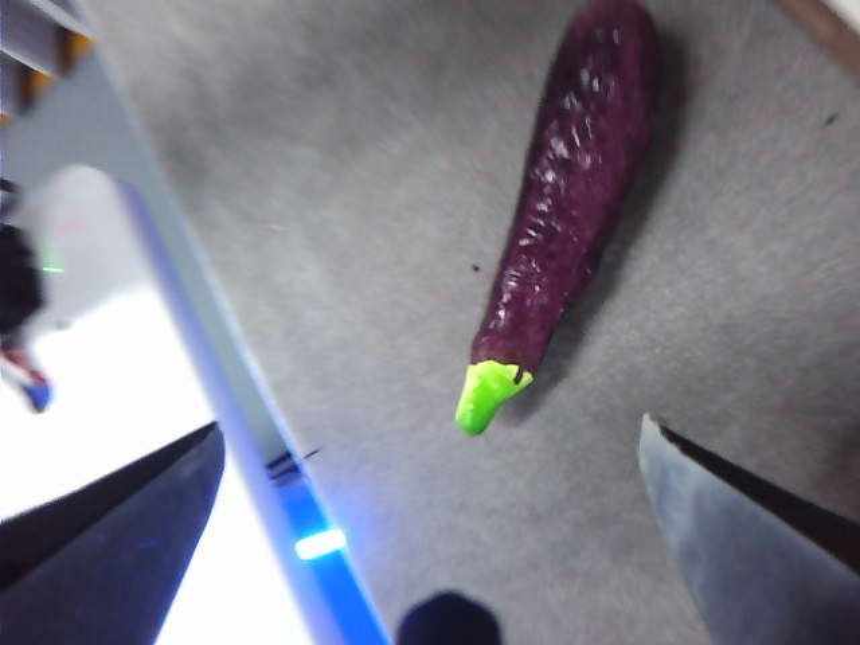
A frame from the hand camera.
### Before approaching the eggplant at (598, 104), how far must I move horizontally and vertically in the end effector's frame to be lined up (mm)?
right 57 mm, then up 66 mm

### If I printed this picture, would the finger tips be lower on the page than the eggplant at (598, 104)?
yes

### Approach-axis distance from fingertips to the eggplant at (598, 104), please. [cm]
11.4 cm

